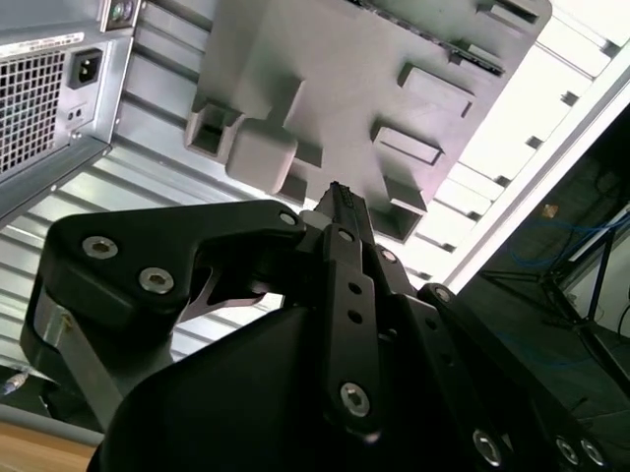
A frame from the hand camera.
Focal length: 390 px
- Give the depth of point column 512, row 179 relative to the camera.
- 0.341 metres.
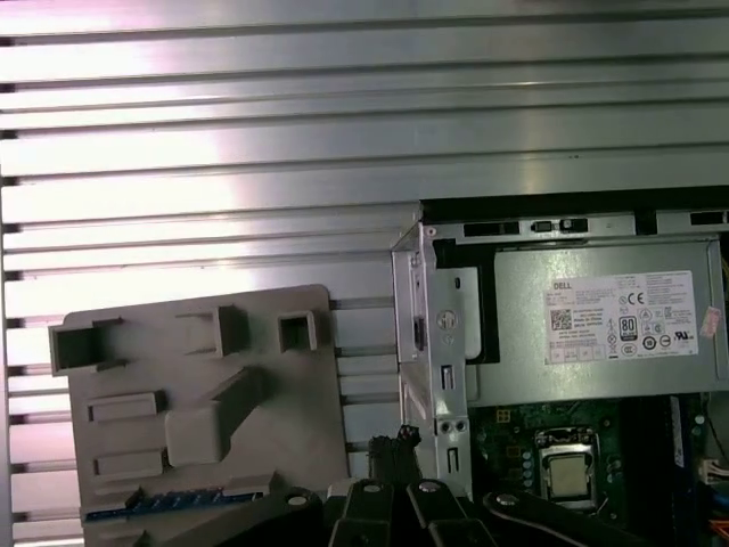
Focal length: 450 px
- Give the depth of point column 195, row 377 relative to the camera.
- 0.366 metres.
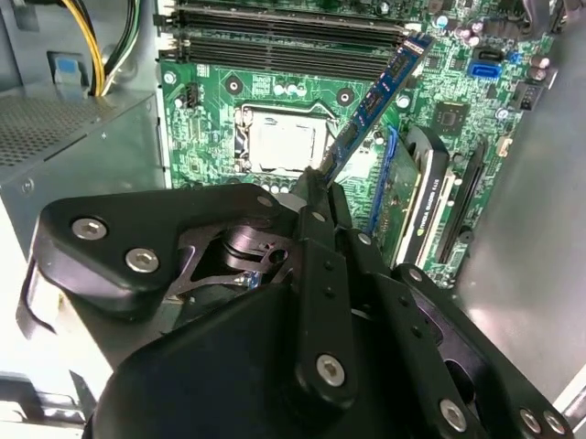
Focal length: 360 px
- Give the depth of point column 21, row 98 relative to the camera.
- 0.226 metres.
